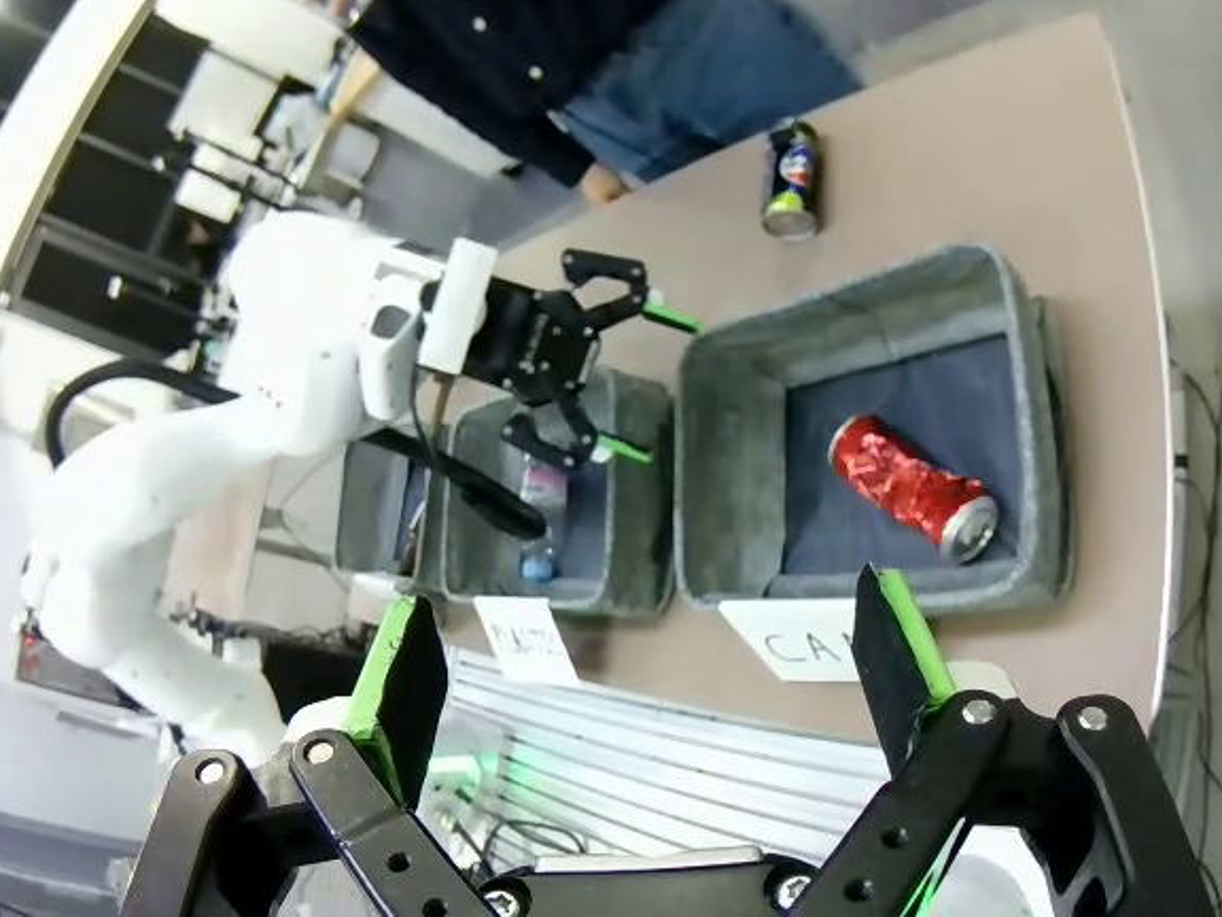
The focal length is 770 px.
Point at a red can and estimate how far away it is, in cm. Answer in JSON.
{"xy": [885, 470], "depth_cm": 52.0}
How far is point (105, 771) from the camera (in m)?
4.306
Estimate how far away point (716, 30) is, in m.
0.877
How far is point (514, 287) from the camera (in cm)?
50.9
